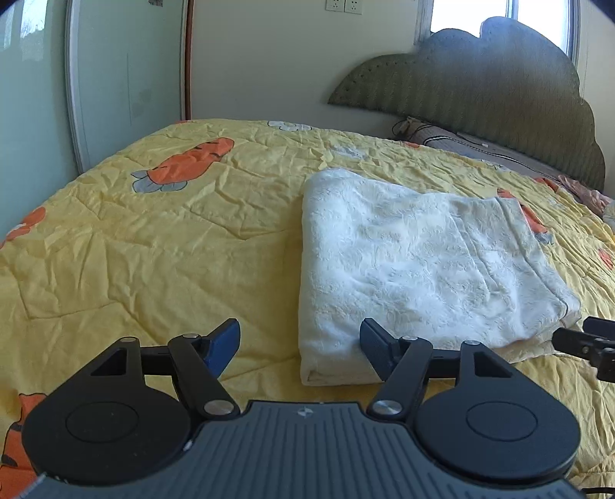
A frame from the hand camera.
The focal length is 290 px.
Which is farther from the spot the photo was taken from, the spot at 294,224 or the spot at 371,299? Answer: the spot at 294,224
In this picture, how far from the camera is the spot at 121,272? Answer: about 0.204m
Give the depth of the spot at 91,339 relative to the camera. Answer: about 0.152m
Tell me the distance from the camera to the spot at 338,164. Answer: about 0.447m
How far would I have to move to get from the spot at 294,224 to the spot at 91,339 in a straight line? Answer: about 0.213m
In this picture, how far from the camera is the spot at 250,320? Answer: about 0.189m
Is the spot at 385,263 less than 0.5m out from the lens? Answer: yes
